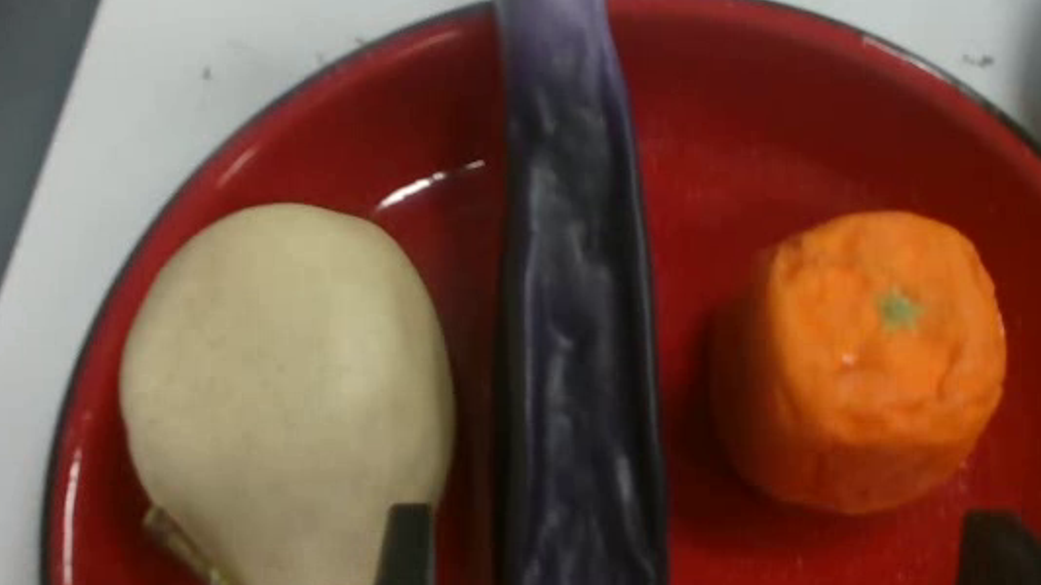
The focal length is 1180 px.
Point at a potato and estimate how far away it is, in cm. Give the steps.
Pixel: (287, 410)
Opposite edges: (128, 453), (450, 381)
Span in the image = sqrt((450 - 128)^2 + (453 - 381)^2) = 330 px
True span: about 7.0 cm
Depth = focal length * true span / span in the image = 1180 * 7.0 / 330 = 25.0 cm
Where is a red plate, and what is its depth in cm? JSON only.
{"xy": [743, 77], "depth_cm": 28.8}
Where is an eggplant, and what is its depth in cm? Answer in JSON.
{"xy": [576, 348], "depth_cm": 24.8}
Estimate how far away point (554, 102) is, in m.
0.255
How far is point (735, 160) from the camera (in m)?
0.301
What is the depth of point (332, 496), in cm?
23.4
